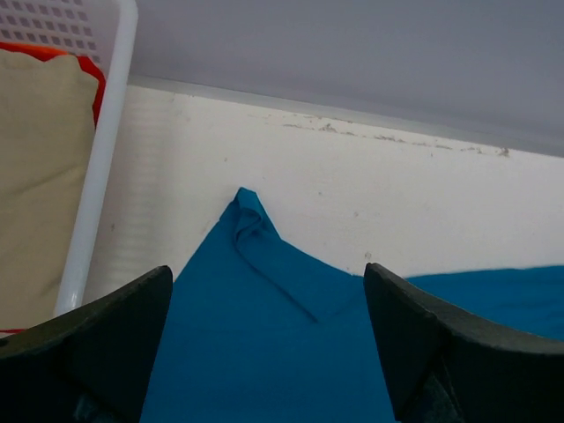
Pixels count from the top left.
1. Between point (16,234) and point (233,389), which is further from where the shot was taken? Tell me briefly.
Probably point (233,389).
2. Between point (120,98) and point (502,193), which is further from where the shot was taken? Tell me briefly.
Probably point (502,193).
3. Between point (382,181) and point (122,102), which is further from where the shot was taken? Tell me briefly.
Probably point (382,181).
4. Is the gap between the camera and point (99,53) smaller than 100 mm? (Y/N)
N
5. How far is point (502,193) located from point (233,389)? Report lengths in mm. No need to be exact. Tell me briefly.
Close to 369 mm.
